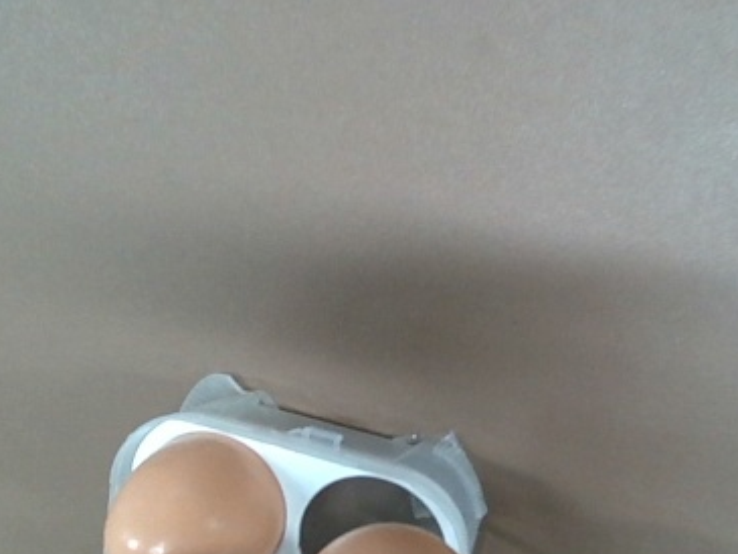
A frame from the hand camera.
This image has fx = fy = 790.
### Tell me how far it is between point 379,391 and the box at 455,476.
1.4 inches

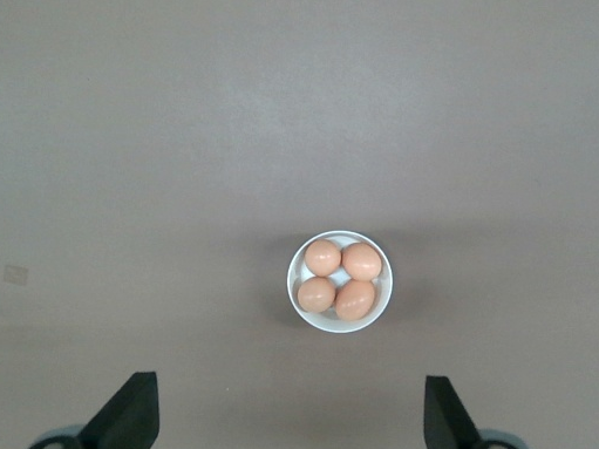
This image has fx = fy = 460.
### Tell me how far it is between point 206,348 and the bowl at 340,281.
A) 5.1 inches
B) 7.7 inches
B) 7.7 inches

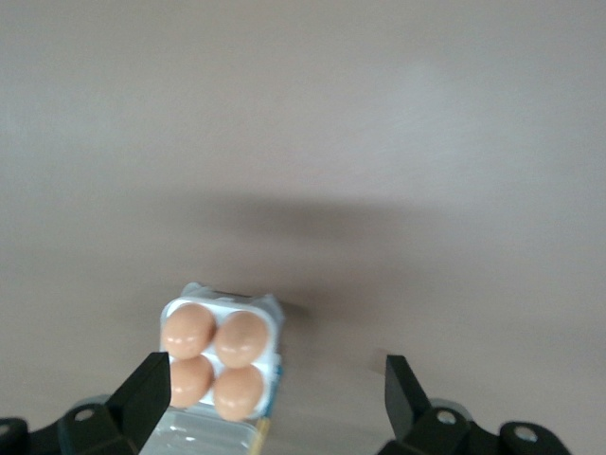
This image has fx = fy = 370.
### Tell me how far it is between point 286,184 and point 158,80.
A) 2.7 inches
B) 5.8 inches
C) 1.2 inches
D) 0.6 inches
B) 5.8 inches

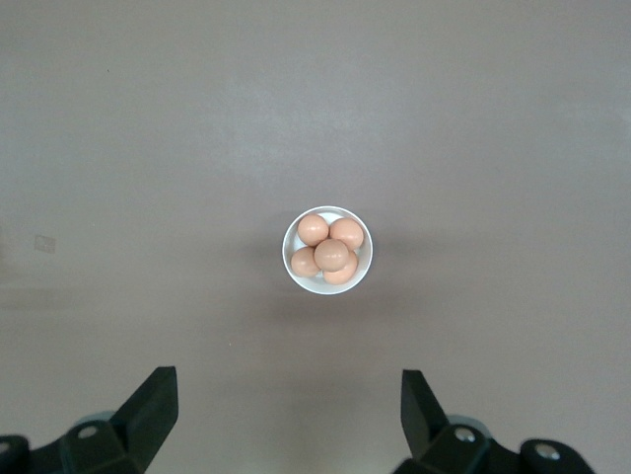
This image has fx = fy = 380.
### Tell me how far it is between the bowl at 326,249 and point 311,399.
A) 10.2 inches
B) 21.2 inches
A) 10.2 inches

